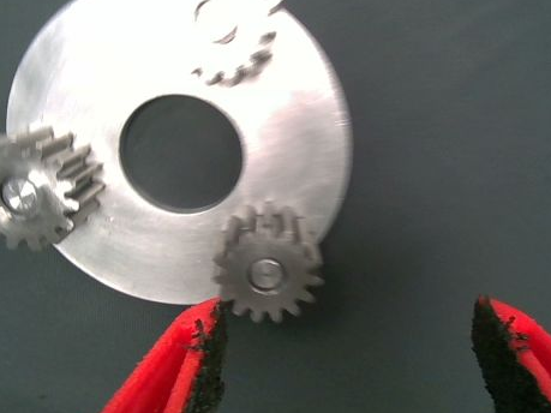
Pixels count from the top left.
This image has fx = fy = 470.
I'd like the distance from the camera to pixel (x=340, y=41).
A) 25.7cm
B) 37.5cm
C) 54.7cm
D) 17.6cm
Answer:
D)
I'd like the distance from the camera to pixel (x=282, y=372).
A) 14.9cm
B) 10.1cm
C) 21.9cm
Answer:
C)
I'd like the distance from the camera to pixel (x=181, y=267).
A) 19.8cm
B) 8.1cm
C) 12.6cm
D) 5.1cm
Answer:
A)
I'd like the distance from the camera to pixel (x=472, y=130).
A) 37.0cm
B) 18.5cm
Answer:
B)
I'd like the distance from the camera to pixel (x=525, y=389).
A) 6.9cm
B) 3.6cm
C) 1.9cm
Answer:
A)
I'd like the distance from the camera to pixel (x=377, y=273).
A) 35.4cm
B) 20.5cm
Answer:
B)
